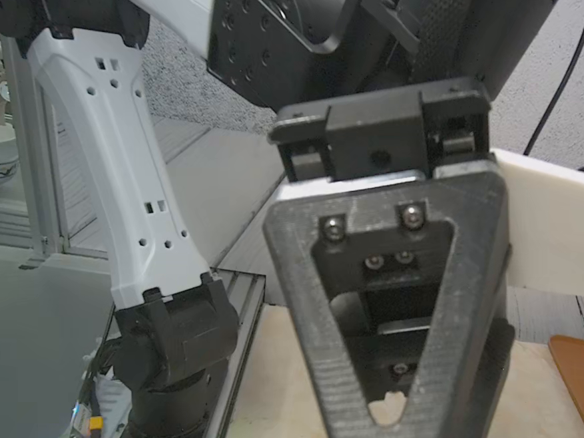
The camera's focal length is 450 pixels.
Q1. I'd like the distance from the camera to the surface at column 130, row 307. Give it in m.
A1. Estimated at 0.393 m.

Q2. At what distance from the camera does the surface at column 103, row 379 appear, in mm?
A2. The camera is 496 mm from the surface at column 103, row 379.

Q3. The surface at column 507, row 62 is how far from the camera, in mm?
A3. Estimated at 168 mm.

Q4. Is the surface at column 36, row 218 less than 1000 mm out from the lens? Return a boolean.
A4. True

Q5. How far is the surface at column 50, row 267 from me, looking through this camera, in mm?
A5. The camera is 677 mm from the surface at column 50, row 267.

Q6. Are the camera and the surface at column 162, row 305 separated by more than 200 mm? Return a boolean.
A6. True

